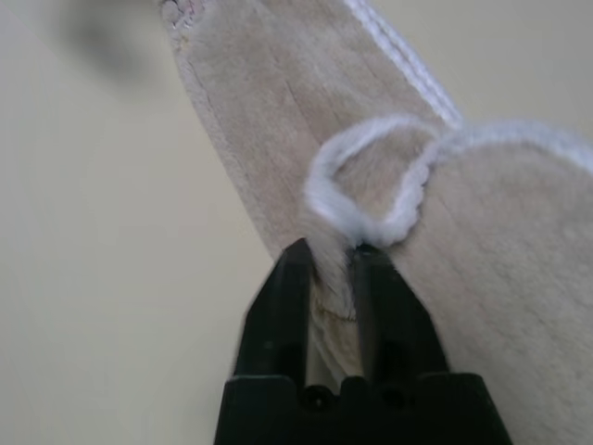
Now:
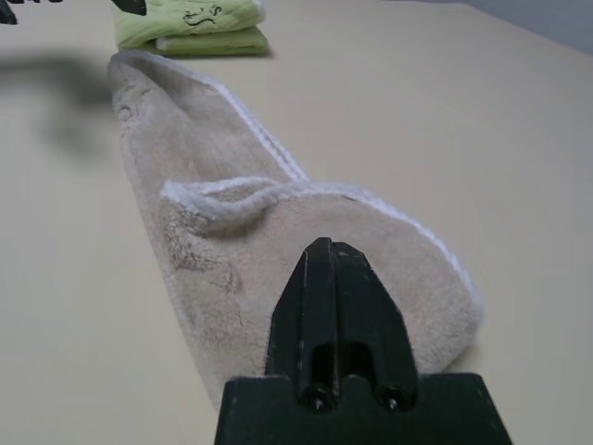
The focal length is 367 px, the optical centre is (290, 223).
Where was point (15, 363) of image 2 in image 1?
[144, 427]
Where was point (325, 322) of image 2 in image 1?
on the gripper
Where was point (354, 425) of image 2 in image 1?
on the gripper
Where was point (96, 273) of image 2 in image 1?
[201, 286]
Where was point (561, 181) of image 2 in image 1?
out of view
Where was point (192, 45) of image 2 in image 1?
out of view
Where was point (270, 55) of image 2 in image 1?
out of view
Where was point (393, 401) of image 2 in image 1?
on the gripper
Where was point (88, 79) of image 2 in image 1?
out of view
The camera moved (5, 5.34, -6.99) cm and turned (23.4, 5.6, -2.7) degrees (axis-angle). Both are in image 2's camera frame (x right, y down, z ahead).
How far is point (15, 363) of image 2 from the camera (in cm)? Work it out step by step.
In image 1: (144, 427)
Lens distortion: small
Without the rotation = (144, 427) rotated by (-23.4, -5.6, 2.7) degrees = (3, 713)
Parallax in y = 713 - 363 = 350 px
Pixels from centre = 713 - 223 = 490 px
Depth = (focal length * move down - pixels from centre * move ahead) / parallax = (367 * 5.34 - 490 * (-6.99)) / 350 = (1959.78 - (-3425.1)) / 350 = 5384.88 / 350 = 15.4 cm
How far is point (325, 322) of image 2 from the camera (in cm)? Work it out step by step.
In image 1: it moves with the camera, so can't triangulate
Depth ≈ 8.2 cm
